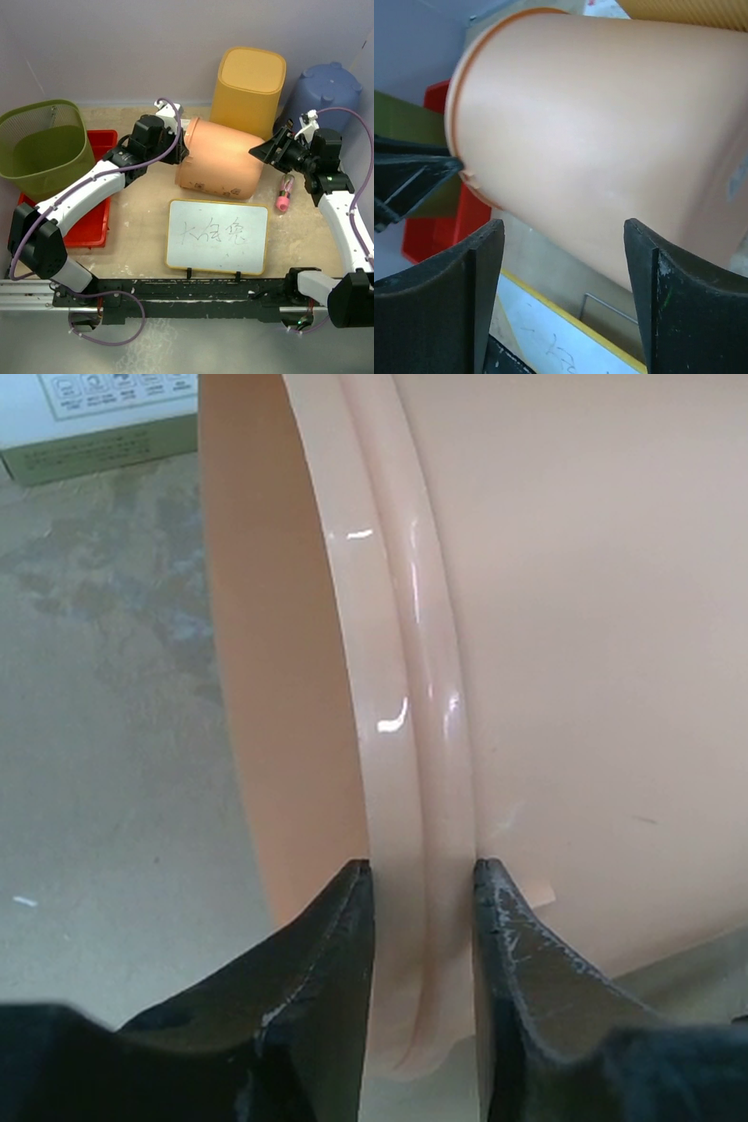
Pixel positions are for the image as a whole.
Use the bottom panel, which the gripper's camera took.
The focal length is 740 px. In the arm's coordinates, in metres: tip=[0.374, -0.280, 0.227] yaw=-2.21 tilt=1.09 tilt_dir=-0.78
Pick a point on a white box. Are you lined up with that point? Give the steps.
White box: at (96, 384)
Spot straight below the gripper: (425, 876)
Offset right in the picture ≈ -0.114 m
Offset up in the picture ≈ 0.224 m
Picture right, in the arm's axes = (cos(yaw), sin(yaw)) = (cos(-2.21), sin(-2.21)) = (-0.597, -0.803)
Picture up, in the arm's axes = (-sin(yaw), cos(yaw)) = (0.803, -0.597)
Move = offset right · picture right + offset up · picture up = -0.114 · (-0.597, -0.803) + 0.224 · (0.803, -0.597) = (0.248, -0.042) m
Goal = tip + move = (0.374, -0.280) + (0.248, -0.042) = (0.622, -0.322) m
Length of the move = √(0.248² + (-0.042)²) = 0.252 m
Lined up (within 0.02 m)? 0.252 ≥ 0.02, so no
